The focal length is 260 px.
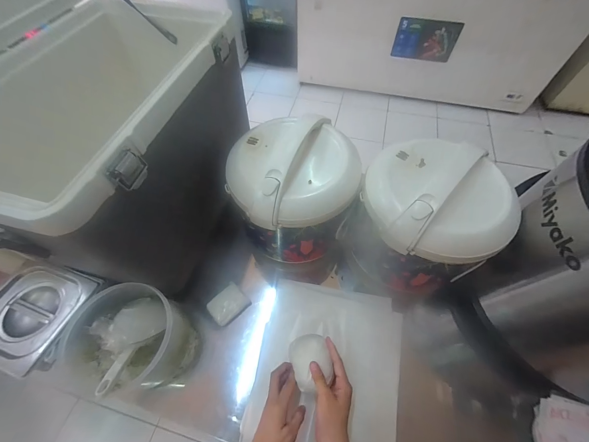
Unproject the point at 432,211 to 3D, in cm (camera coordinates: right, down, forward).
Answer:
(20.1, -1.4, 37.3)

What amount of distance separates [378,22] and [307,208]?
2.043 metres

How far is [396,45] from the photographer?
1.876m

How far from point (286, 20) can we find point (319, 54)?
1.381ft

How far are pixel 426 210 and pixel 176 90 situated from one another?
411mm

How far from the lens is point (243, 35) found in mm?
2322

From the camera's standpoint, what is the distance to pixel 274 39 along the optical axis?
2309mm

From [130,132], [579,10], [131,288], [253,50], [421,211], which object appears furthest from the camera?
[253,50]

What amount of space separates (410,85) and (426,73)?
130 mm

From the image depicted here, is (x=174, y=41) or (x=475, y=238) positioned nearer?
(x=475, y=238)

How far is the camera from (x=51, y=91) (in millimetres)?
452

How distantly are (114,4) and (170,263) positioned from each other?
0.548m

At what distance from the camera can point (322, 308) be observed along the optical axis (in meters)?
0.540

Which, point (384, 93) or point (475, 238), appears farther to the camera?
point (384, 93)

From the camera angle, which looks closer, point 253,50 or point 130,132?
point 130,132

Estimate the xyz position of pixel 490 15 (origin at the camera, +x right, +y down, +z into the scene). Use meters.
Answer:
(1.231, -1.291, 1.615)

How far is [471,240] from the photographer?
0.384 meters

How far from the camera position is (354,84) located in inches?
87.56

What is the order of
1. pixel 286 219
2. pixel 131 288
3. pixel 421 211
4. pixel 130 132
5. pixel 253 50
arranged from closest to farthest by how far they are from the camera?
pixel 130 132 → pixel 421 211 → pixel 286 219 → pixel 131 288 → pixel 253 50

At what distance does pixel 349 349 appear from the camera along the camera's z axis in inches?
19.70

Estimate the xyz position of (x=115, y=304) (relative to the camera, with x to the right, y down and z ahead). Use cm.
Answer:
(-32.2, 14.9, 46.1)

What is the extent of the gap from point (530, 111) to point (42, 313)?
9.793ft

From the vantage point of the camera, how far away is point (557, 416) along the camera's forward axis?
42.9 centimetres
